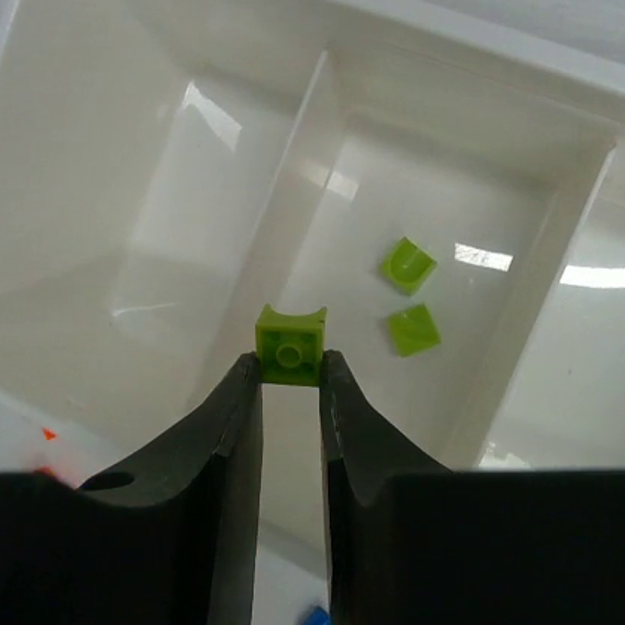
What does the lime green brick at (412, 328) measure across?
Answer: approx. 17mm
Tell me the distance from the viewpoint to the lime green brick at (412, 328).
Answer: approx. 229mm
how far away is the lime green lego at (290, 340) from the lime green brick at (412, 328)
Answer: approx. 98mm
